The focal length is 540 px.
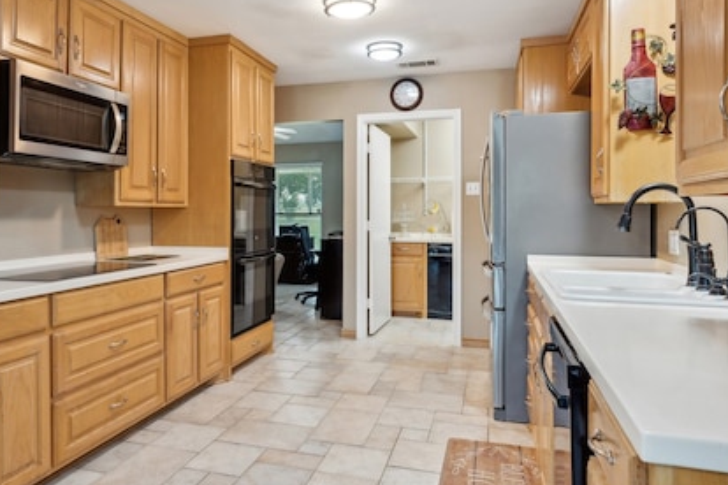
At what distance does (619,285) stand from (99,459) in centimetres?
246

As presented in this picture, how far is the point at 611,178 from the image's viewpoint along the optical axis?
8.42 ft

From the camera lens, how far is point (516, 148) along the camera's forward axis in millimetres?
3125

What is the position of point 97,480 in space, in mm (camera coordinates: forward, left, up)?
(2328, 1156, -1028)

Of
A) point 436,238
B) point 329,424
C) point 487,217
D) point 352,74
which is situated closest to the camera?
point 329,424

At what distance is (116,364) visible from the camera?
8.58 feet

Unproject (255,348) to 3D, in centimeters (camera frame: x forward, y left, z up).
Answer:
(412, 83, -80)

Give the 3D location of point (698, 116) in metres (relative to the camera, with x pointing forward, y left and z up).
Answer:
(1.32, -0.78, 0.30)

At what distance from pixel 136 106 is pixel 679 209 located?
301 centimetres

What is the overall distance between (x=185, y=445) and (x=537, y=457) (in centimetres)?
166

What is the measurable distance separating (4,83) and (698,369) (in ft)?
8.77

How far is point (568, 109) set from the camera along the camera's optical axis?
3.94m

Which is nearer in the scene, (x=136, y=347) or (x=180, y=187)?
(x=136, y=347)

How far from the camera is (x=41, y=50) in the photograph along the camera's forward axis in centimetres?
250

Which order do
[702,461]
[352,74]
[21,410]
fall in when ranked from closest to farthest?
[702,461], [21,410], [352,74]

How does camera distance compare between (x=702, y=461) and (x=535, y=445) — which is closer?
(x=702, y=461)

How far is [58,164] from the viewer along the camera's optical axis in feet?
8.87

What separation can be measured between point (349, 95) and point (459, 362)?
98.9 inches

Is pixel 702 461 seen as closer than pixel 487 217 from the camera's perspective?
Yes

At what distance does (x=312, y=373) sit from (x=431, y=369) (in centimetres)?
88

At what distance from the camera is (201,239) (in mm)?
3783

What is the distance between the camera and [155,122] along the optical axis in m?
3.41

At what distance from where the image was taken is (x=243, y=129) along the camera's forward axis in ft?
12.9
